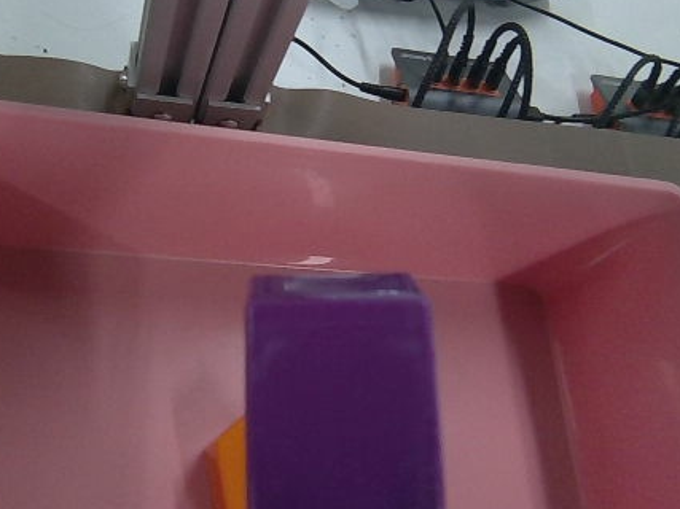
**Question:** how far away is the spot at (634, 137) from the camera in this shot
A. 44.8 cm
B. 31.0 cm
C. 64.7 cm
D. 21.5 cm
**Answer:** A

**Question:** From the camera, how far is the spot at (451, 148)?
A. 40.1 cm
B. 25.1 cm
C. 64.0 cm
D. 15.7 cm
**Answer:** A

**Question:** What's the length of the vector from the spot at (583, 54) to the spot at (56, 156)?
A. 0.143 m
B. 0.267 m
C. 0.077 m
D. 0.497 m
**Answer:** D

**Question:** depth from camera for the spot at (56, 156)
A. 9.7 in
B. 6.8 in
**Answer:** A

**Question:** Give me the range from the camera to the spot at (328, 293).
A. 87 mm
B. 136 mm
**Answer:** B

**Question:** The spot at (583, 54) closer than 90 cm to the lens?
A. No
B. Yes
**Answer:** B

